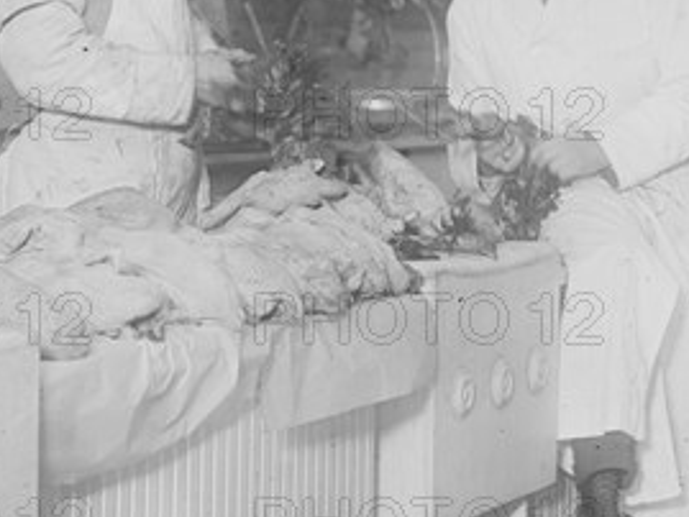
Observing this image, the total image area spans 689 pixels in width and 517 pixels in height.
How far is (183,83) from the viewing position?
3.89 m

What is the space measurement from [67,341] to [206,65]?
1.30m

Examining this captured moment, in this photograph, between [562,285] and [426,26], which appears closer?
[562,285]

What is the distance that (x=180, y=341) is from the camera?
3010 millimetres

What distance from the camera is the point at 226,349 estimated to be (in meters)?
3.08

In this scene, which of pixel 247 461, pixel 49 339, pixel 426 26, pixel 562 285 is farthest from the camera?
pixel 426 26

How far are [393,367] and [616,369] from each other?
805mm

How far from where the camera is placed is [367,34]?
7.37 metres

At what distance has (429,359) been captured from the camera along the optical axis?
3.71 m

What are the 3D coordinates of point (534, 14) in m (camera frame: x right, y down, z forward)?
(0.42, -0.55, 4.48)

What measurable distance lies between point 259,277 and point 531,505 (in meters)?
1.32

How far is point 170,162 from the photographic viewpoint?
4.02m

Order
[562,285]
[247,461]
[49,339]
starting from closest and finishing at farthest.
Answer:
1. [49,339]
2. [247,461]
3. [562,285]

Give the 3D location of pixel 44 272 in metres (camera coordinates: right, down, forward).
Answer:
(-0.43, 0.02, 2.97)

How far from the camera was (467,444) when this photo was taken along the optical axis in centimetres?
388

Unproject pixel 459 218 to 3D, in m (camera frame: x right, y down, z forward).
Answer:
(0.24, -0.08, 4.10)

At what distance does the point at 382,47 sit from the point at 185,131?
3.49 metres

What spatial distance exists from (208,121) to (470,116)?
1.86 feet

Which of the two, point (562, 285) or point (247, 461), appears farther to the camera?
point (562, 285)

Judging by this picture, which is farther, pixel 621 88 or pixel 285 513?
pixel 621 88

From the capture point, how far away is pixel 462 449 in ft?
12.7

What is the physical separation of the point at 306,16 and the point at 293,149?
10.9ft

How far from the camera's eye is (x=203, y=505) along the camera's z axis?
3.18 m
